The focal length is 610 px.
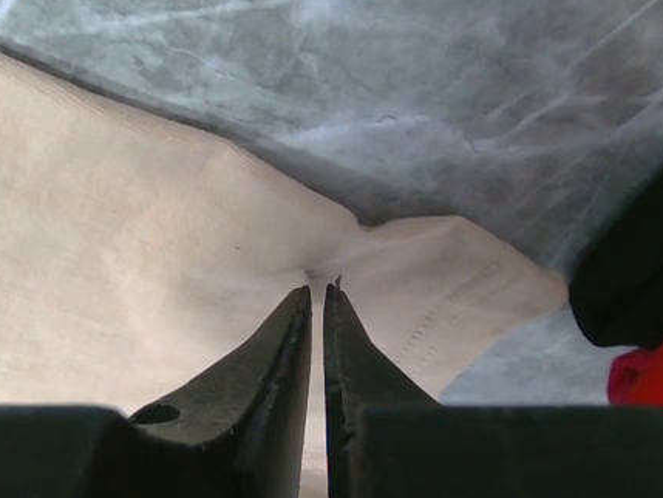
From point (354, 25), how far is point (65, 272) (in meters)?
0.089

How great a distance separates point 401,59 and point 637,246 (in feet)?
0.273

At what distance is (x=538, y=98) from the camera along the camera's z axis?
0.134 meters

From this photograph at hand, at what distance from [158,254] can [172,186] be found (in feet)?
0.068

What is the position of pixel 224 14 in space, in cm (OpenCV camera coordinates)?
(-1.9, -4.3, 10.9)

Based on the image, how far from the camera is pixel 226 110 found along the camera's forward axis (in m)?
0.122

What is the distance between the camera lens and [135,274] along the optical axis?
0.487 feet

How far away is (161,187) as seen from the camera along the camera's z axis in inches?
5.20

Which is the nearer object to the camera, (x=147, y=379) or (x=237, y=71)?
(x=237, y=71)

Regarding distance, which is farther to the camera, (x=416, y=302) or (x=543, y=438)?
(x=416, y=302)

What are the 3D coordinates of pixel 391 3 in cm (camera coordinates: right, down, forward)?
(1.2, -4.7, 11.4)

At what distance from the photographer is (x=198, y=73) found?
0.379ft

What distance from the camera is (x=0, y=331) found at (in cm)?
15.5

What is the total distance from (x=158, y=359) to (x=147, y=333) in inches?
0.46

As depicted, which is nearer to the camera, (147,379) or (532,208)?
(532,208)

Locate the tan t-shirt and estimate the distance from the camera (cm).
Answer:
(64,231), 13.7 cm

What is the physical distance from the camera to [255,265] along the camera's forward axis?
5.94 inches

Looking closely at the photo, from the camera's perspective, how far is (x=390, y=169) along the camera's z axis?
13.9 cm
